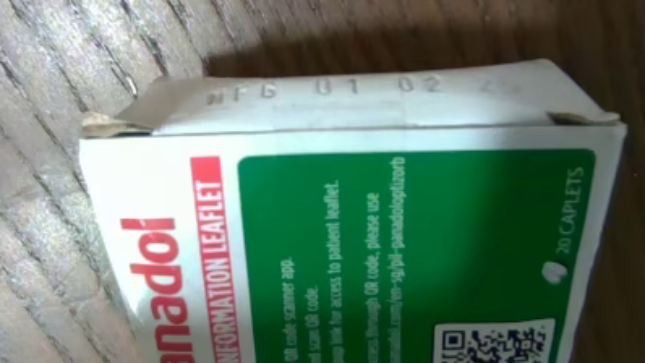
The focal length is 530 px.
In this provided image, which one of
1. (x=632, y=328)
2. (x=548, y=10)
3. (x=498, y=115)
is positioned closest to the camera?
(x=498, y=115)

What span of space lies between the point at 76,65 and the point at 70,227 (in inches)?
1.08

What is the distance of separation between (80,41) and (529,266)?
67 millimetres

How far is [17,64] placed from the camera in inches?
3.07

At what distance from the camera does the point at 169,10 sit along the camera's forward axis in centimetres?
7.4

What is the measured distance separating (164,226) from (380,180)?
0.021 m

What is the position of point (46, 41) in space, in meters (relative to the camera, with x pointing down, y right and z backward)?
(-0.020, -0.039, -0.076)

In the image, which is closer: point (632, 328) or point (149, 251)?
point (149, 251)

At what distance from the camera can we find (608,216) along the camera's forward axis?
83 millimetres

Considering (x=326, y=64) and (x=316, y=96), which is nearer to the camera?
(x=316, y=96)

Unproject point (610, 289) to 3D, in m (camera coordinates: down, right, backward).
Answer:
(0.019, 0.050, -0.089)

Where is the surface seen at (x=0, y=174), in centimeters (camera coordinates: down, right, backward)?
(-0.1, -5.1, -8.5)

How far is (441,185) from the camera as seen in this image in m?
0.049

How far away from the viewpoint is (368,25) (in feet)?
0.241

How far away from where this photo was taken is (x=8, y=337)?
0.099m

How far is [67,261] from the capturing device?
9.1 cm

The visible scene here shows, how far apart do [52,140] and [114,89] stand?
1.3cm

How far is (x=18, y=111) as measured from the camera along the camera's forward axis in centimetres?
8.1

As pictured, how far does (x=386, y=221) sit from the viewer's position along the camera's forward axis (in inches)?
1.99

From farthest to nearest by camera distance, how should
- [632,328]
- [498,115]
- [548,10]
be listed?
[632,328]
[548,10]
[498,115]

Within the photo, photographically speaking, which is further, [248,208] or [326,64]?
[326,64]

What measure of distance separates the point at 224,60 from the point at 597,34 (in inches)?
2.09

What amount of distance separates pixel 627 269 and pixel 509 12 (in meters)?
0.049
